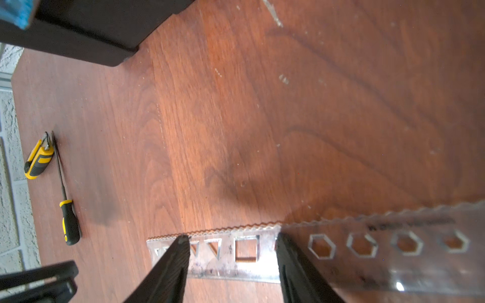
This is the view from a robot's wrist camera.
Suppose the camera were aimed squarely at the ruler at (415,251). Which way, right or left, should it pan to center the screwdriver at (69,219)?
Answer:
left
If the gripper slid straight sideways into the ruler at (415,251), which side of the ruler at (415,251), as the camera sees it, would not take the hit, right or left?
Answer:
right
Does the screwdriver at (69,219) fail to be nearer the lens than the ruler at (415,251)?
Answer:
yes
